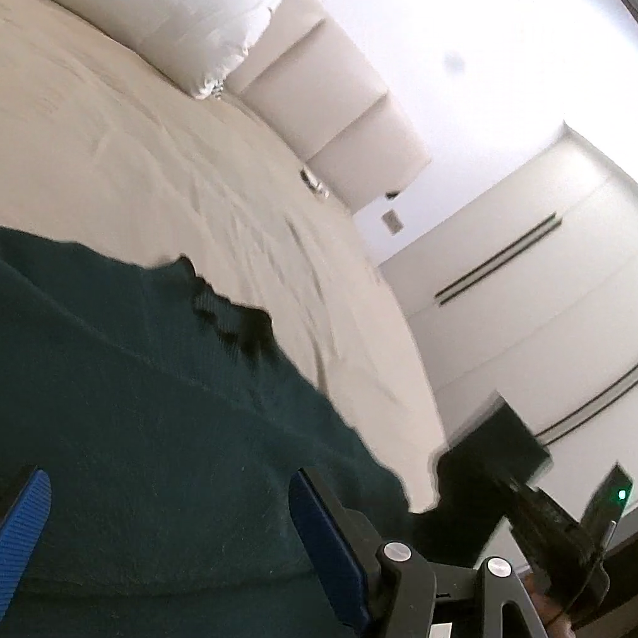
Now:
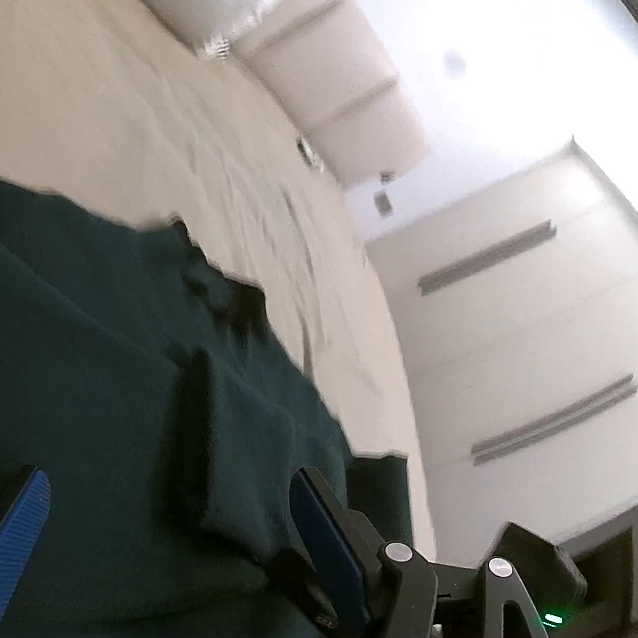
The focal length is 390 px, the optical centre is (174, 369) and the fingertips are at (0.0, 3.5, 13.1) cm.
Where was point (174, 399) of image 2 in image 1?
[182, 408]
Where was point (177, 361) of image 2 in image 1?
[187, 376]
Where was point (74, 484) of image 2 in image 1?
[85, 483]
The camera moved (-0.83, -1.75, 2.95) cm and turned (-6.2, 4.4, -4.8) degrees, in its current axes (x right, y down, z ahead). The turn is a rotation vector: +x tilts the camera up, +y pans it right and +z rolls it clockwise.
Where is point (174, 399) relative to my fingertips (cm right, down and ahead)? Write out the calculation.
Match in image 1: (182, 408)
Lens distortion: small
Without the rotation = (182, 408) rotated by (6.2, -4.4, 4.8) degrees = (151, 365)
Parallax in y = 365 − 399 = -34 px
Pixels from centre = 365 − 369 = -4 px
Depth = (focal length × move down − pixels from centre × move ahead) ÷ parallax = (390 × (-1.75) − (-4) × 2.95) ÷ (-34) = (-682.5 − (-11.8)) ÷ (-34) = -670.7 ÷ (-34) = 19.7 cm
Right of the camera = (x − centre x) × depth ÷ focal length = (174 − 174) × 19.7 ÷ 390 = 0.0 cm
Down from the camera = (y − centre y) × depth ÷ focal length = (399 − 369) × 19.7 ÷ 390 = 1.5 cm
Offset = (right, down, depth) − fingertips = (0.0, 1.5, 19.7) − (0.0, 3.5, 13.1) = (0.0, -2.0, 6.6) cm
Between the fingers? no
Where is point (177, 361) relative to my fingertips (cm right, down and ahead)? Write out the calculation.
Match in image 1: (187, 376)
Lens distortion: small
Without the rotation = (187, 376) rotated by (6.2, -4.4, 4.8) degrees = (158, 334)
Parallax in y = 334 − 361 = -27 px
Pixels from centre = 334 − 369 = -35 px
Depth = (focal length × move down − pixels from centre × move ahead) ÷ parallax = (390 × (-1.75) − (-35) × 2.95) ÷ (-27) = (-682.5 − (-103.25)) ÷ (-27) = -579.25 ÷ (-27) = 21.5 cm
Right of the camera = (x − centre x) × depth ÷ focal length = (177 − 174) × 21.5 ÷ 390 = 0.2 cm
Down from the camera = (y − centre y) × depth ÷ focal length = (361 − 369) × 21.5 ÷ 390 = -0.4 cm
Offset = (right, down, depth) − fingertips = (0.2, -0.4, 21.5) − (0.0, 3.5, 13.1) = (0.2, -3.9, 8.4) cm
Between the fingers? no
